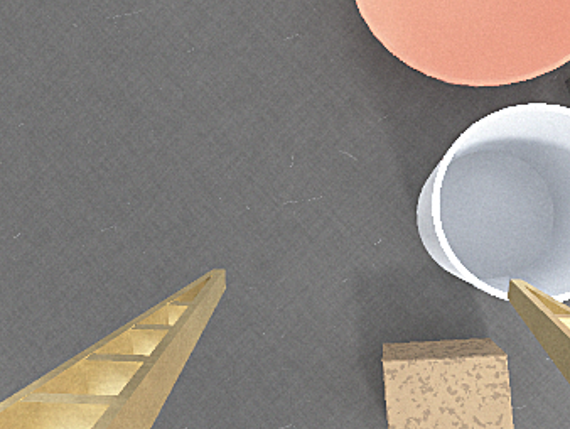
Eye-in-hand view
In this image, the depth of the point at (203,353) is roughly 32 cm.
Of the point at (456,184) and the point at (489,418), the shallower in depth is the point at (489,418).
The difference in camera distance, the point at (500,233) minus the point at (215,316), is -5 cm.
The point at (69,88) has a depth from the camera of 35 cm.
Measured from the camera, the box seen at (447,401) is 24 cm away.
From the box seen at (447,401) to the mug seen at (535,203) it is 14 cm.
